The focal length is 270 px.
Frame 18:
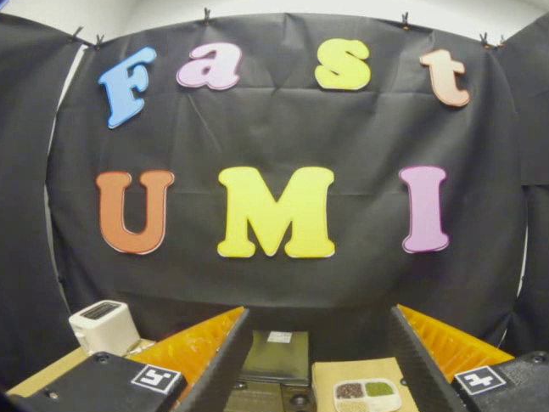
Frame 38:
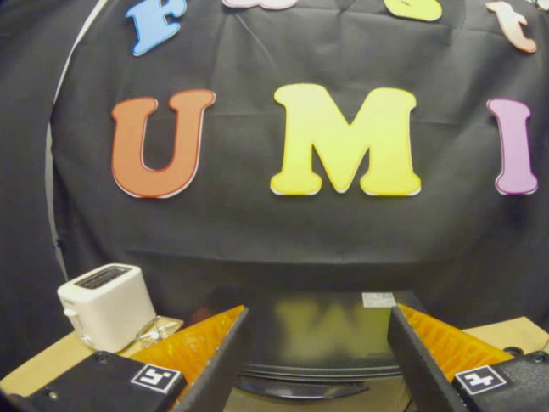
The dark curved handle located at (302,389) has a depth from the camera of 20 centimetres.
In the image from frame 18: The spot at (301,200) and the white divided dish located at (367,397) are 65 centimetres apart.
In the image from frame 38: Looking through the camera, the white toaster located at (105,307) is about 41 centimetres away.
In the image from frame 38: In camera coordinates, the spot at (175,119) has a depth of 64 centimetres.
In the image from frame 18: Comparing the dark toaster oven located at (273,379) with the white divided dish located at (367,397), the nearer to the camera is the dark toaster oven.
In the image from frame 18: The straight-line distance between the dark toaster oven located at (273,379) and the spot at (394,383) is 38 centimetres.
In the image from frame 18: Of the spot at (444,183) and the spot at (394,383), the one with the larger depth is the spot at (444,183).
